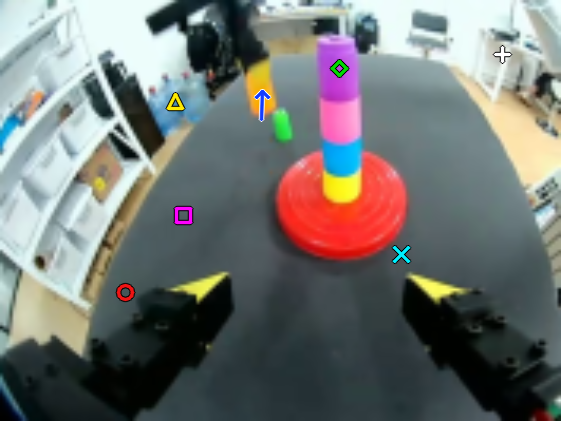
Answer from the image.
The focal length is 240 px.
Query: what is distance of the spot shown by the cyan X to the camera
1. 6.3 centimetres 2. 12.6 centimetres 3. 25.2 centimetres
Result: 3
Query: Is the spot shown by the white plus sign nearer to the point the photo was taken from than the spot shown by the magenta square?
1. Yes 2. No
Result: 2
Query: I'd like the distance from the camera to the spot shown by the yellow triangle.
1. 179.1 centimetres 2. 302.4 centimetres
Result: 1
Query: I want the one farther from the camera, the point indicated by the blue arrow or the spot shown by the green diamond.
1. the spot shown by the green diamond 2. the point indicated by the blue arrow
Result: 2
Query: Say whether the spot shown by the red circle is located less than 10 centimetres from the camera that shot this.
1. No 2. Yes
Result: 1
